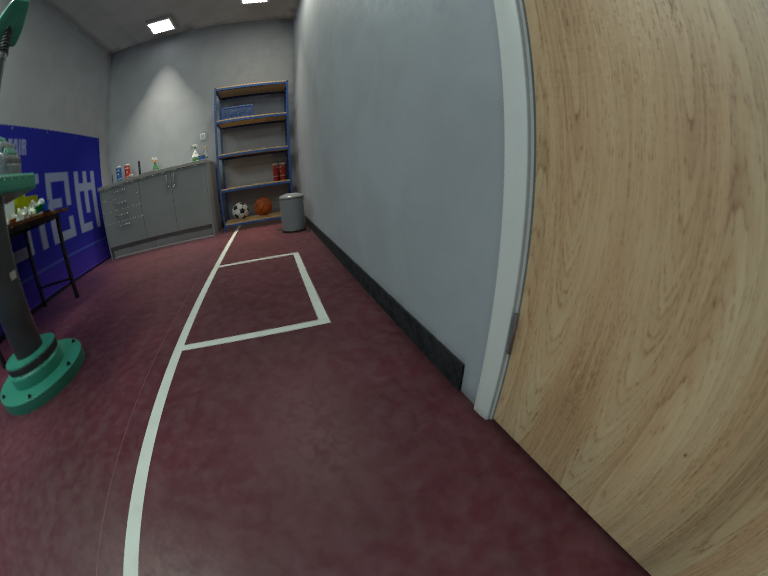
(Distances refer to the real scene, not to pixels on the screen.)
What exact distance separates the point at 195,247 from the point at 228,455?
2.65 metres

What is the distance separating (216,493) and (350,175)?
1322mm

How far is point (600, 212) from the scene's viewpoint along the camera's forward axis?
30.8 cm

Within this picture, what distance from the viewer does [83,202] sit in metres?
1.92

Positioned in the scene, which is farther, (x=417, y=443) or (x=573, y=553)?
(x=417, y=443)

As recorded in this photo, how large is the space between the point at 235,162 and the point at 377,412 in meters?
3.75

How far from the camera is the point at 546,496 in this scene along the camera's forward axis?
401mm

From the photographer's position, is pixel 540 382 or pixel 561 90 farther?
pixel 540 382

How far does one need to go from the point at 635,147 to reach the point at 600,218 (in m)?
0.11

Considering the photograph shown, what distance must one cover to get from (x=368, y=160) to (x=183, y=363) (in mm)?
1022

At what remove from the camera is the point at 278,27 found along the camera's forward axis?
2646 mm

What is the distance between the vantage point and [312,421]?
637 millimetres

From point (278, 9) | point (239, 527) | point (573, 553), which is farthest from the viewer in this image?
point (278, 9)

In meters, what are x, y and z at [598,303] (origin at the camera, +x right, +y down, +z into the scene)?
(0.307, 0.022, 0.336)

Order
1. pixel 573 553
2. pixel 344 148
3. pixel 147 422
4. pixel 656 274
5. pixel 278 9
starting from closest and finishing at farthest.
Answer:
1. pixel 656 274
2. pixel 573 553
3. pixel 147 422
4. pixel 344 148
5. pixel 278 9

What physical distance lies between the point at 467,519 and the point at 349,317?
2.766 ft

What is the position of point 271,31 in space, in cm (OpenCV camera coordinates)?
(-153.7, -350.4, 263.9)

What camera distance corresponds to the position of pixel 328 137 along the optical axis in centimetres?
160.8

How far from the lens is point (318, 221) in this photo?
7.800ft

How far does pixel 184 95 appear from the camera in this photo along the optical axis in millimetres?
2562

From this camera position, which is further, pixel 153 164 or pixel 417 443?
pixel 153 164

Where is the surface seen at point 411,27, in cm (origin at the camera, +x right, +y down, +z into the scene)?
(7.6, -72.1, 57.0)

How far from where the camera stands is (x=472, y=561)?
1.018 feet
